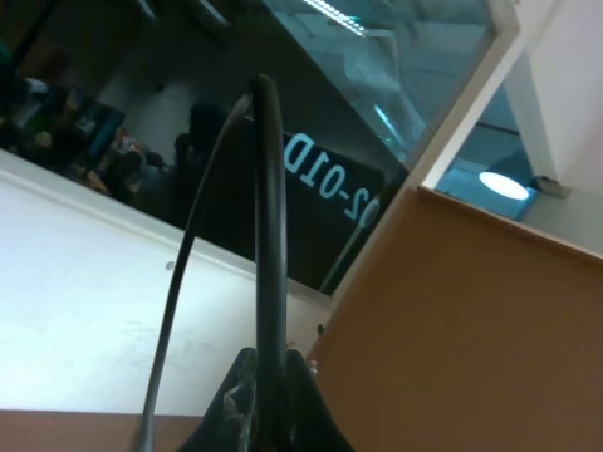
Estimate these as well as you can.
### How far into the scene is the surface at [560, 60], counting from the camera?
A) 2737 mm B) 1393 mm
B) 1393 mm

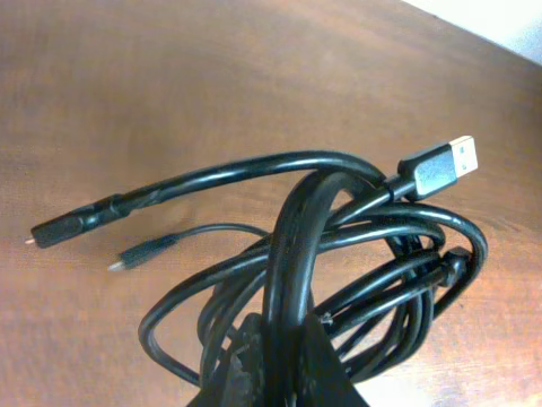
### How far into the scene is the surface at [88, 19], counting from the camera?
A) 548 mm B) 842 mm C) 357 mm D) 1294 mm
C) 357 mm

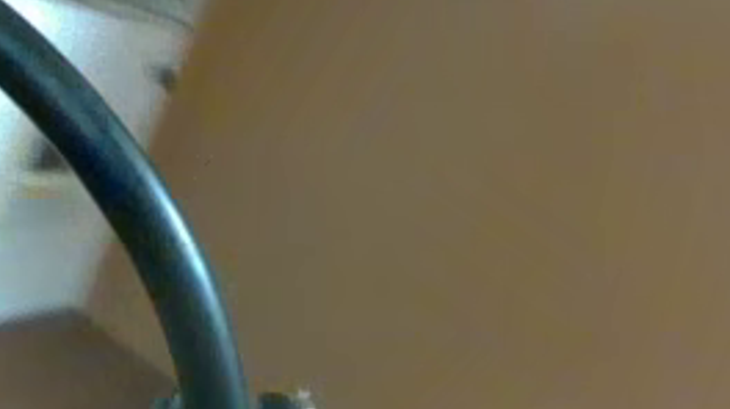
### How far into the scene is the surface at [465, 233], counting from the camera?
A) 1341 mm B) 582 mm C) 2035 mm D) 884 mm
D) 884 mm

